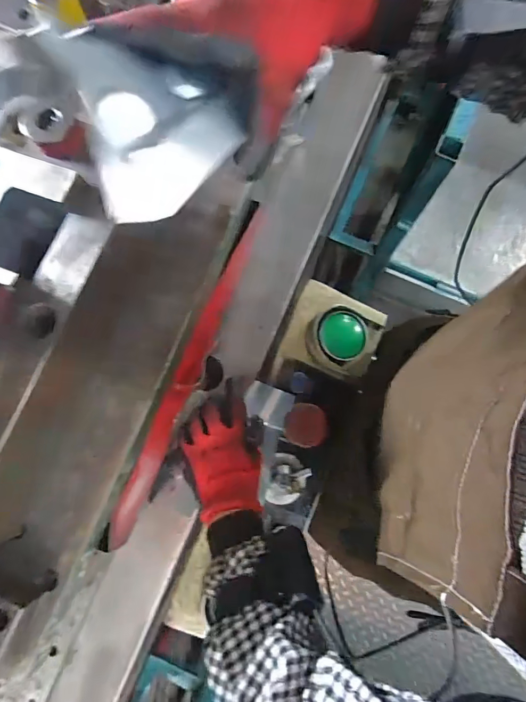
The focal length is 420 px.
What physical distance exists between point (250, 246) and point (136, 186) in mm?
386

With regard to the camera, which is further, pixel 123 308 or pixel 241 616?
pixel 123 308

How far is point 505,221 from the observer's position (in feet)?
3.685

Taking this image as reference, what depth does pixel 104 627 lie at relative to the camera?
52.2 centimetres

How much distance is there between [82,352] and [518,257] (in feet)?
3.800

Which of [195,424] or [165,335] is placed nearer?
[165,335]

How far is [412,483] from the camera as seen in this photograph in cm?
30.6

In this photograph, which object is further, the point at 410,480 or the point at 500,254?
the point at 500,254

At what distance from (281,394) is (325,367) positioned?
0.092 m

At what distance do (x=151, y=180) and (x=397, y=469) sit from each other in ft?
0.880

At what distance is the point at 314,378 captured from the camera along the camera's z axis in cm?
60.5

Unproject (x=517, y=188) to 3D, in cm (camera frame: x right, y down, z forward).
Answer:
(66.2, -42.3, 108.4)

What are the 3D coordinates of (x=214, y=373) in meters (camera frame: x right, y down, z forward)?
(-0.067, 0.030, 0.574)

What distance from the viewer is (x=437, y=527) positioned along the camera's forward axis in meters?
0.274

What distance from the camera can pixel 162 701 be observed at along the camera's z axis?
1470 millimetres

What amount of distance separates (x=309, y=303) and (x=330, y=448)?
208 millimetres

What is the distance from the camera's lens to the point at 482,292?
1.166m

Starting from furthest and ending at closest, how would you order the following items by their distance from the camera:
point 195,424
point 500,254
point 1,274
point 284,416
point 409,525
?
point 500,254 > point 284,416 > point 195,424 > point 1,274 > point 409,525

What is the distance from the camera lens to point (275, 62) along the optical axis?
0.262 metres

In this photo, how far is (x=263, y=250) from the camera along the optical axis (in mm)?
587

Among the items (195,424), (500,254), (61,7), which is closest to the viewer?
(61,7)

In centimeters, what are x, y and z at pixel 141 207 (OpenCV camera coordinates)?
(-5.8, -6.9, 20.0)

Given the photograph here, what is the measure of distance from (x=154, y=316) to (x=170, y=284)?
0.126ft
